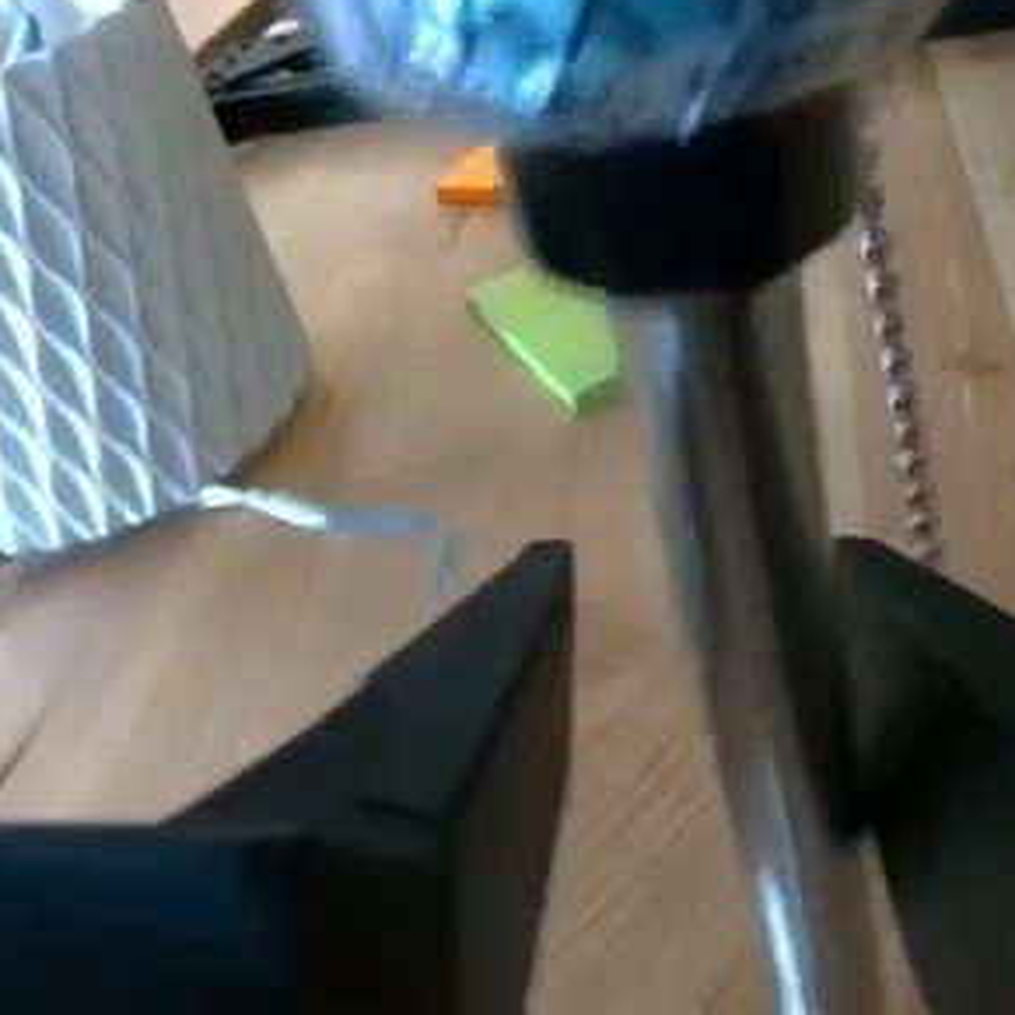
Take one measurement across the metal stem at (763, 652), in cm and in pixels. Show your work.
Real size ≈ 1.0 cm
Opposite edges: (698, 663), (839, 640)
Size in pixels = √((839 - 698)² + (663 - 640)²) = 143 px
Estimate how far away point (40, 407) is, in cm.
27.4
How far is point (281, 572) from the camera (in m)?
0.28
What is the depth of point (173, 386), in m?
0.29
